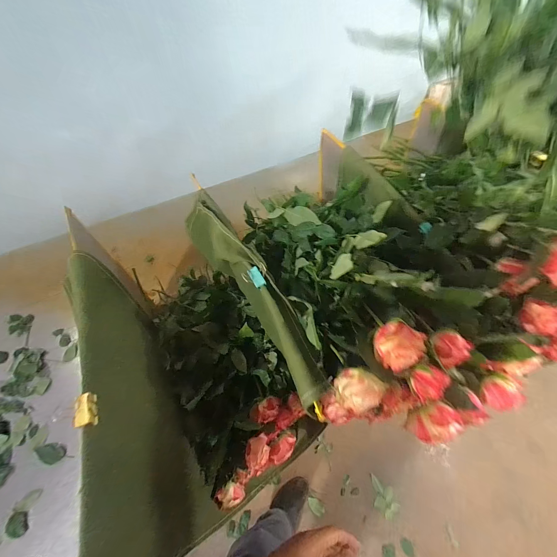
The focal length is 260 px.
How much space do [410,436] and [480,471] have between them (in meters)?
0.299

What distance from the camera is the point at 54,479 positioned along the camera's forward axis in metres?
0.559

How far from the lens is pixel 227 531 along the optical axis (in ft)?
3.301

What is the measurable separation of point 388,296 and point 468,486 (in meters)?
1.303

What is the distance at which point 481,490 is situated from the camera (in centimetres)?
107.7

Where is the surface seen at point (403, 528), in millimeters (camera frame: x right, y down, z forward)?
(494, 989, 1023)

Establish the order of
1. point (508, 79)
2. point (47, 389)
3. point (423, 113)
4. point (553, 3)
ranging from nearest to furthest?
1. point (553, 3)
2. point (508, 79)
3. point (47, 389)
4. point (423, 113)

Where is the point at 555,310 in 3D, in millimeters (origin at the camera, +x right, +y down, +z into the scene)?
(346, 40, 323)

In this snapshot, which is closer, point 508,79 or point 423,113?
point 508,79

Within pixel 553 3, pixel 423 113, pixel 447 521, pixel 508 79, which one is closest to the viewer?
pixel 553 3

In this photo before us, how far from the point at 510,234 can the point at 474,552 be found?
132.6cm

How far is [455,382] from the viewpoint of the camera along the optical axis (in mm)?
333

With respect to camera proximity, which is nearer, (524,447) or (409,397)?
(409,397)

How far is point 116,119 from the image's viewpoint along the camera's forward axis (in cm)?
69.2

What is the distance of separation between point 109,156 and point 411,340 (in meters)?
0.823

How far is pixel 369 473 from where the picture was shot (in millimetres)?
1126

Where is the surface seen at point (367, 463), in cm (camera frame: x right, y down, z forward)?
(39.4, 81.9, 114.3)

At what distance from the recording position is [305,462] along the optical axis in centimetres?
114.6

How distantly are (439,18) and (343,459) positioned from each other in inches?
56.55

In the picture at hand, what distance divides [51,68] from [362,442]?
158.2 centimetres

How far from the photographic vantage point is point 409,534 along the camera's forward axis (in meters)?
1.011

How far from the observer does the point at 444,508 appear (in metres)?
1.050

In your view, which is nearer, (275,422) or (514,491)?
(275,422)
